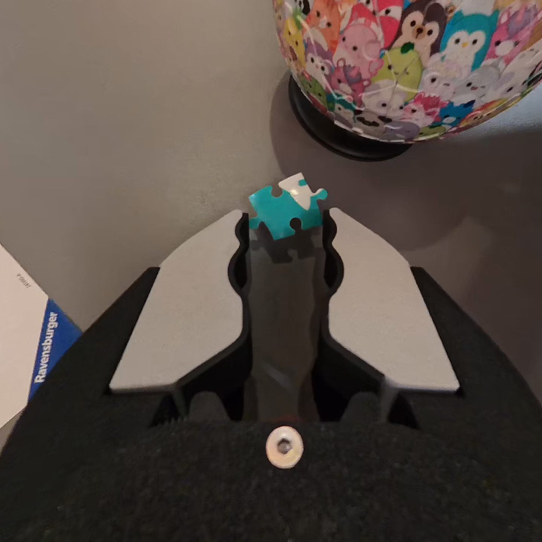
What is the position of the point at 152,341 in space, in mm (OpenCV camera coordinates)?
(-27, 15, 75)

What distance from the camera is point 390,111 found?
105mm

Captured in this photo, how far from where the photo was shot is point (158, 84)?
0.544 ft

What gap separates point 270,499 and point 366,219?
14.7cm

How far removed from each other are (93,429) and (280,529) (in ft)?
0.122

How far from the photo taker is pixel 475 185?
7.15 inches

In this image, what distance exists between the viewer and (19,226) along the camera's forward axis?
0.476 feet

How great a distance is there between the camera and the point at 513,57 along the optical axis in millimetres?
83

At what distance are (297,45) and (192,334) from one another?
11.1 centimetres

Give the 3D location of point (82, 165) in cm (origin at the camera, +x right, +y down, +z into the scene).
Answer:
(-9.4, -5.5, 15.3)

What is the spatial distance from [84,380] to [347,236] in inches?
3.24

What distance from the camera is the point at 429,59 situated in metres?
0.085

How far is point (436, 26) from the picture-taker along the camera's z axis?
0.078 m

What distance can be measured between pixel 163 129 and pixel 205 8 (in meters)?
0.094

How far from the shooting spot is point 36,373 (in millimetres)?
137

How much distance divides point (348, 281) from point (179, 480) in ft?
0.192

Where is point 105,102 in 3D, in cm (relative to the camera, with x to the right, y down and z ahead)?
(-8.9, -9.3, 16.0)

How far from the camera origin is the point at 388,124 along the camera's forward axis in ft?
0.367
